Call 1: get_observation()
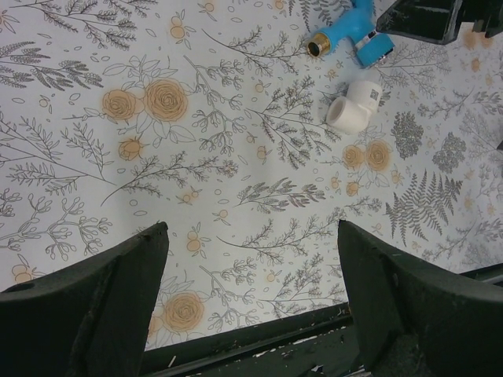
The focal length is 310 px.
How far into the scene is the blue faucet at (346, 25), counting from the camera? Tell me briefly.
Close to 33.7 cm.

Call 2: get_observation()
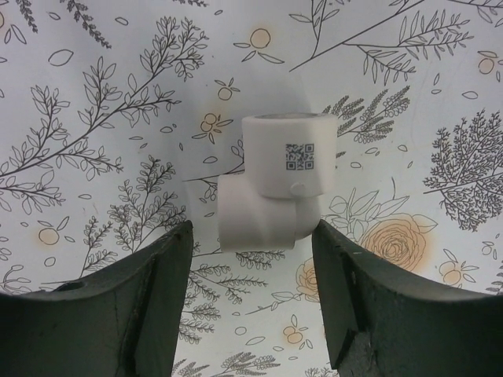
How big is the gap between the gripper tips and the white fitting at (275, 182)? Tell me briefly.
Roughly 4.0 cm.

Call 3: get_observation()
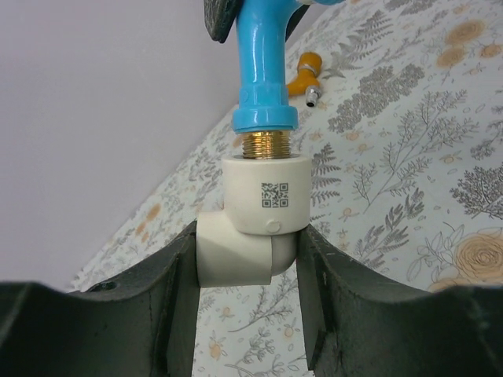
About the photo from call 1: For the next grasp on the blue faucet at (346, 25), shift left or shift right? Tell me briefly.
Easy: right.

